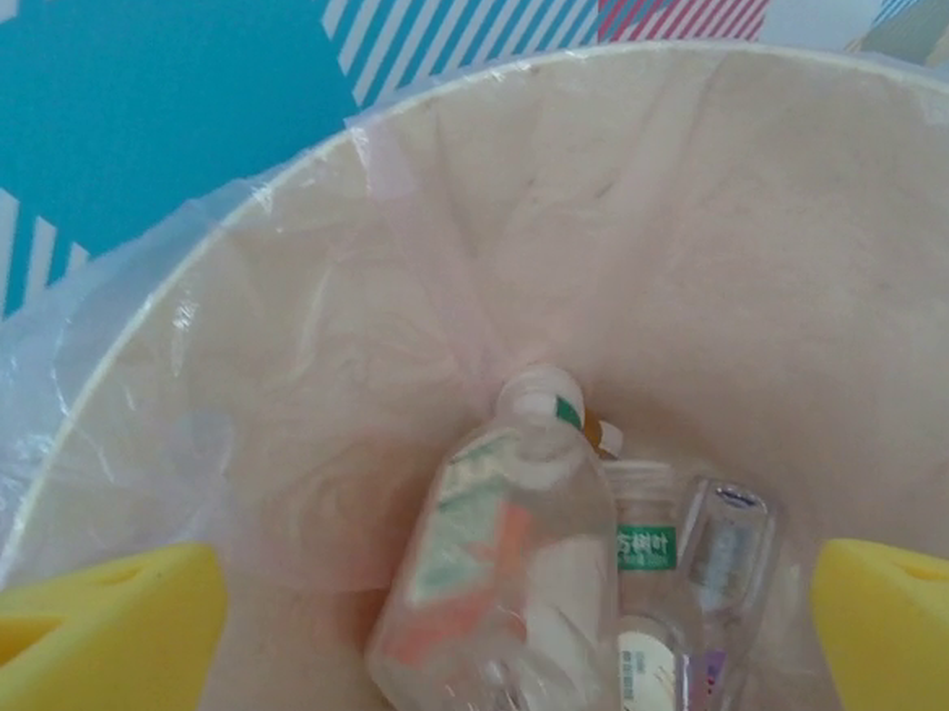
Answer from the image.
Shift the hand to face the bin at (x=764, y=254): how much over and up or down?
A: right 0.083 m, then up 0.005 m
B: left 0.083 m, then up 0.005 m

A: right 0.083 m, then up 0.005 m

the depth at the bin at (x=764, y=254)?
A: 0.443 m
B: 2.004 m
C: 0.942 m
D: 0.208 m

D: 0.208 m

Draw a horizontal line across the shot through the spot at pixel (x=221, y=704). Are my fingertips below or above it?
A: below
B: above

B: above

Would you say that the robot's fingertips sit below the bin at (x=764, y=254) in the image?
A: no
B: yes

B: yes

